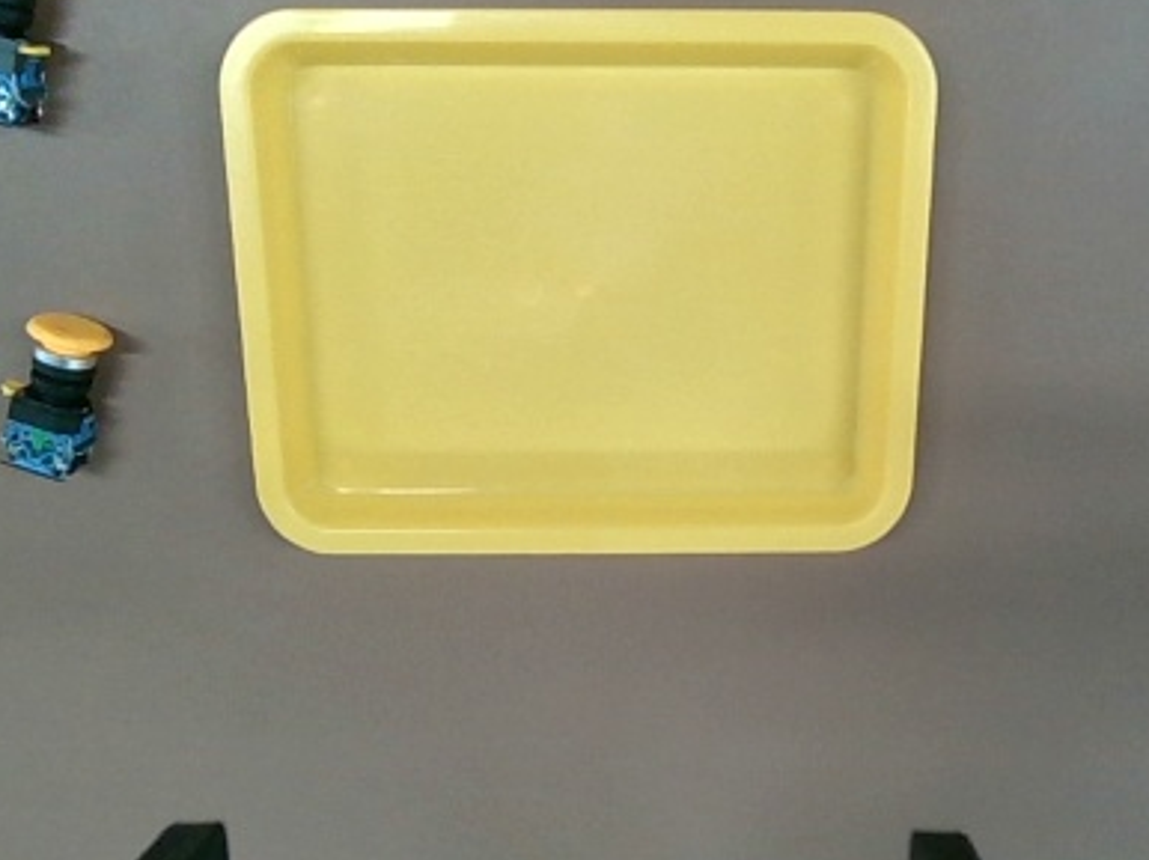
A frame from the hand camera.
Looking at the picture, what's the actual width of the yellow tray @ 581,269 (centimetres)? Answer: 33.0
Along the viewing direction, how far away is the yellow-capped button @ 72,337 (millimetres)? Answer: 563
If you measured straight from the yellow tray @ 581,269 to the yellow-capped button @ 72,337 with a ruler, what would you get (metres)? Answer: 0.252
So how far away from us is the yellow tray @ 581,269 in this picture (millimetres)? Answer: 583
